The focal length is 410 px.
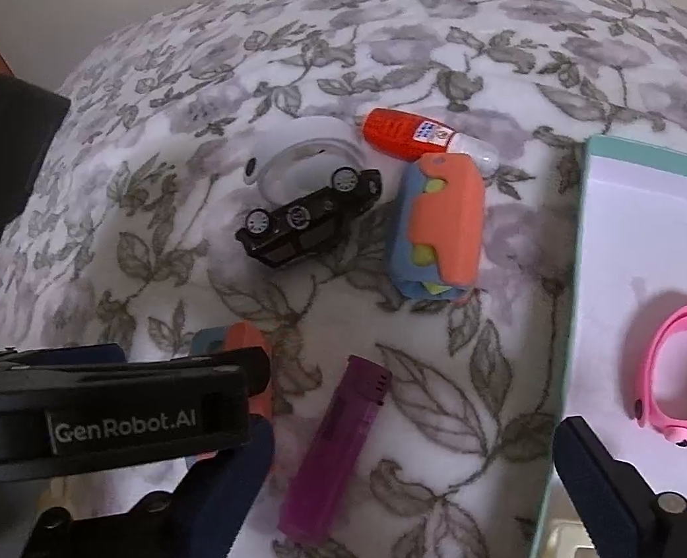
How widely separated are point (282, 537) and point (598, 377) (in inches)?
5.79

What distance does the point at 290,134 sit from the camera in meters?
0.18

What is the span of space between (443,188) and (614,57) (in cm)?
19.6

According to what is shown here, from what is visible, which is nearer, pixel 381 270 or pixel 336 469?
pixel 336 469

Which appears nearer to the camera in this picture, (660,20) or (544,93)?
(544,93)

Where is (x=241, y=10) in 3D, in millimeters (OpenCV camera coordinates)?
(-139, -331, 414)

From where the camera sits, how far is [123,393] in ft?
0.26

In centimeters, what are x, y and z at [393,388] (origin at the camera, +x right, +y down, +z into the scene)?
(2.0, 4.5, 16.2)

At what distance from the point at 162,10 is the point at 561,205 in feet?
2.42

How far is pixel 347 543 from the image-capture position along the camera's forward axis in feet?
0.45

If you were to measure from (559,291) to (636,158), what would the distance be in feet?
0.26

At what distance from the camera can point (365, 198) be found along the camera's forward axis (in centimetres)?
18.1

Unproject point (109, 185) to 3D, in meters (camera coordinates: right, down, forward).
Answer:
(-0.204, -0.082, 0.302)

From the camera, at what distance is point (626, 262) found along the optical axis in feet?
0.49

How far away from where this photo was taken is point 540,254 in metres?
0.17

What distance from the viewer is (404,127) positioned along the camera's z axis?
0.20 m

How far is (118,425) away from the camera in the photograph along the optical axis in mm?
76

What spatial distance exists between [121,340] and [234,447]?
0.17 metres

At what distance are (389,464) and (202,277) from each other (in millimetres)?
141

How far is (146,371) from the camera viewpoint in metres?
0.09

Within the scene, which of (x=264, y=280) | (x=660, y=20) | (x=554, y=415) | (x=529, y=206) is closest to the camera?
(x=554, y=415)

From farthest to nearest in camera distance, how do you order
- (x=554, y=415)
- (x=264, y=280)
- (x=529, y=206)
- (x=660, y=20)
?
(x=660, y=20), (x=264, y=280), (x=529, y=206), (x=554, y=415)

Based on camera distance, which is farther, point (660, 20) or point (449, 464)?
point (660, 20)
